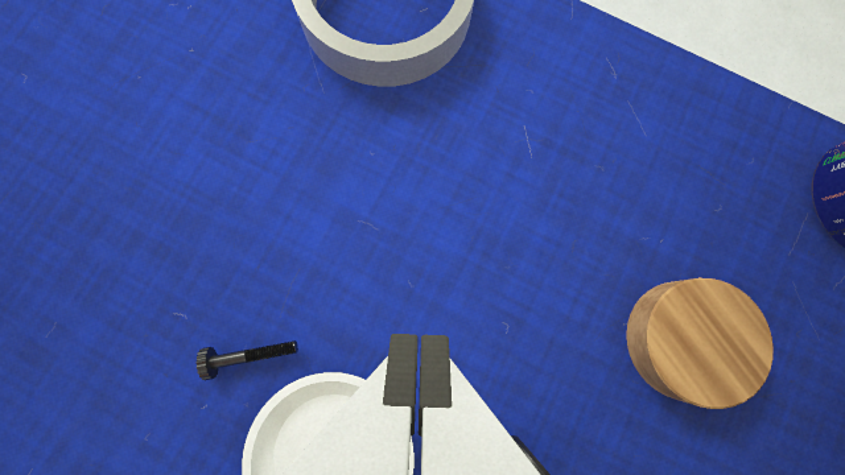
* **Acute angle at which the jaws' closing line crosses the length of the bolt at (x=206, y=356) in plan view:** 13 deg
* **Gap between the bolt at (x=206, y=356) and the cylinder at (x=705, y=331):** 157mm
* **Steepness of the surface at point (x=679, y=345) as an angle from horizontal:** 0 deg
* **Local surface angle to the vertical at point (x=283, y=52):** 90 deg
